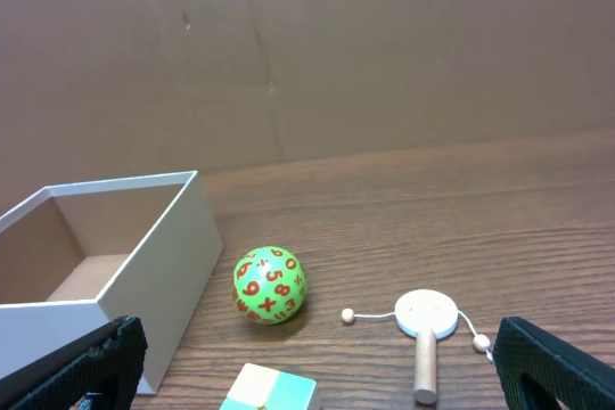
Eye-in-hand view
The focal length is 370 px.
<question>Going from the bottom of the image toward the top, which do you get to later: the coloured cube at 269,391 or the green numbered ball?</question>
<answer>The green numbered ball</answer>
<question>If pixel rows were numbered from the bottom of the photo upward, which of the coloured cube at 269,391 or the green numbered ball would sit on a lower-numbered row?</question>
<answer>The coloured cube</answer>
